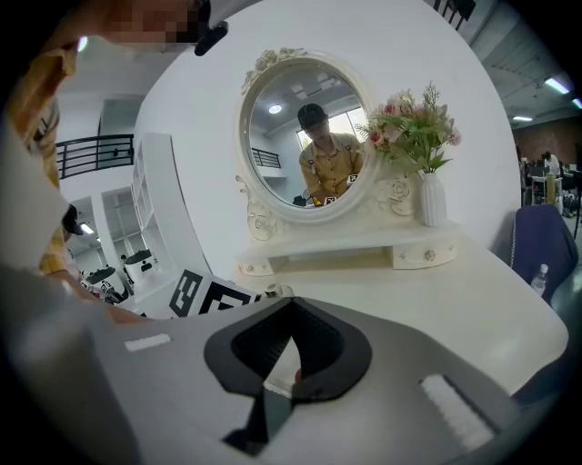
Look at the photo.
Operator: I want to know how far the spot at pixel 208,232 is from the camera.
Robot: approximately 80.0 centimetres
Operator: Pick the farther one: the spot at pixel 384,129 or the spot at pixel 245,250.
Robot: the spot at pixel 245,250
Operator: Could you estimate how far the spot at pixel 406,252 is from the camera?
Robot: approximately 26.2 centimetres
